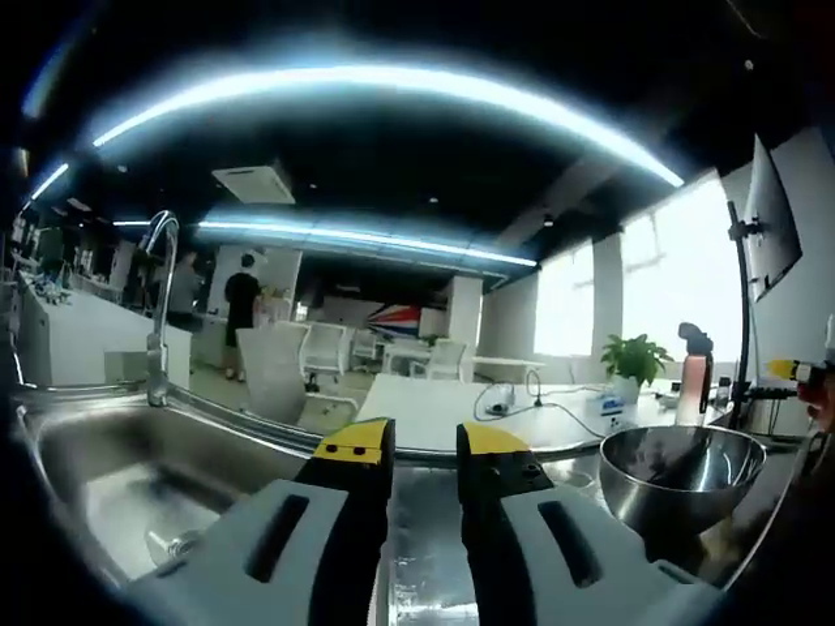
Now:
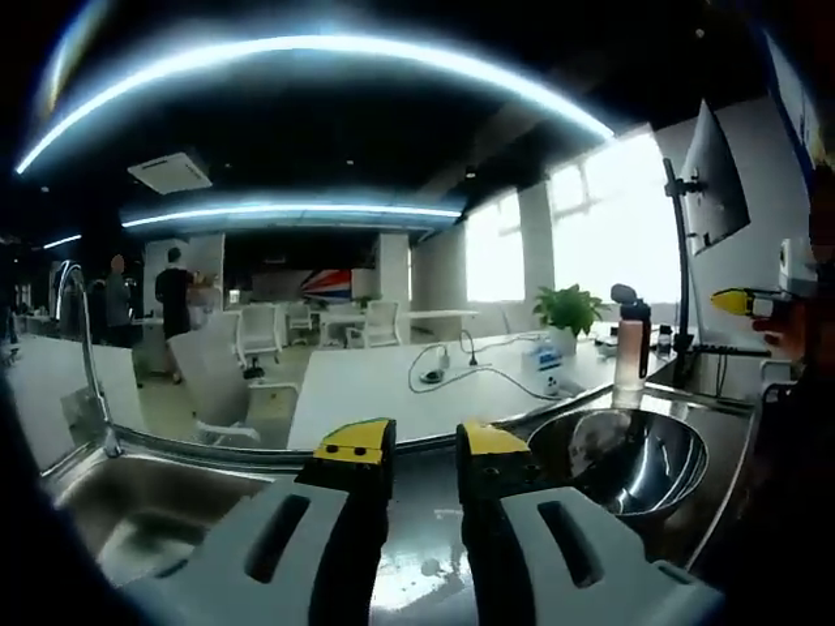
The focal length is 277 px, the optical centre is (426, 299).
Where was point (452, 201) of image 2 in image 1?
[528, 249]
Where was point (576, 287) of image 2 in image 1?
[643, 337]
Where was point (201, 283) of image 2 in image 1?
[271, 294]
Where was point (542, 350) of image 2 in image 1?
[605, 396]
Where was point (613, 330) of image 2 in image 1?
[675, 385]
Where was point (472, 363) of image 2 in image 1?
[537, 403]
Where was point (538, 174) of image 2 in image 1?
[612, 226]
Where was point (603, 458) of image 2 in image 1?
[668, 468]
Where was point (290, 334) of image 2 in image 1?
[352, 360]
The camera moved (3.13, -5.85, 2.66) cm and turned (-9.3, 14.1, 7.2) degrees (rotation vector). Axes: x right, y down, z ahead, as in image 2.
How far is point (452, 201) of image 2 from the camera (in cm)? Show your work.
Same point in image 1: (528, 249)
Lens distortion: small
Without the rotation = (528, 249) rotated by (9.3, -14.1, -7.2) degrees = (449, 197)
Disparity in y = 197 - 201 = -4 px, too small to triangulate
Depth ~ 471.6 cm
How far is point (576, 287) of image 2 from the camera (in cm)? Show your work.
Same point in image 1: (643, 337)
Lens distortion: too large to triangulate
Depth ~ 118.6 cm
